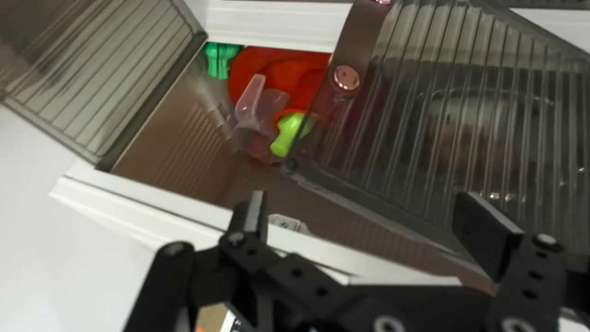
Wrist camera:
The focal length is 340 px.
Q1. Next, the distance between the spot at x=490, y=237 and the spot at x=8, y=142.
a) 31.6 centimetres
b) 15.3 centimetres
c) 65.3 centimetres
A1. c

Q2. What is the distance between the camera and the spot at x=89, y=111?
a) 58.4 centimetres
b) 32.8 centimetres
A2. b

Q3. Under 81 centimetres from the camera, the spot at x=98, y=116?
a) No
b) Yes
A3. b

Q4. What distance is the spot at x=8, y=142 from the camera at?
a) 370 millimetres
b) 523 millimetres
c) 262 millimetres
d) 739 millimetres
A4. b

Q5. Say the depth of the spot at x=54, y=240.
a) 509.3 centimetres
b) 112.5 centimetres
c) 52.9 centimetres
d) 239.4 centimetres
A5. c

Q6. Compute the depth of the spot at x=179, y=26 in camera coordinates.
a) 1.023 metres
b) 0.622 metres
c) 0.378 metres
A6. c

